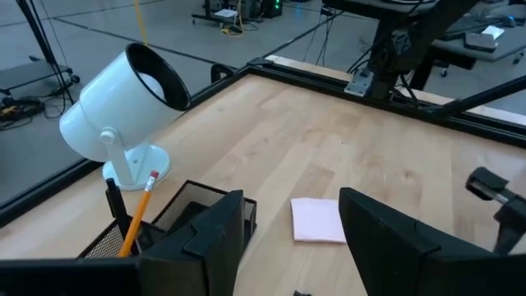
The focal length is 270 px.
### If I draw an arrow from the gripper to the orange pencil at (143, 204), does it point right or left?
(A) left
(B) right
(A)

### Cropping slivers off the image's lower edge, which object is lost sooner, the white lamp-like cylinder at (134, 99) or the orange pencil at (143, 204)?
(A) the orange pencil
(B) the white lamp-like cylinder
(A)

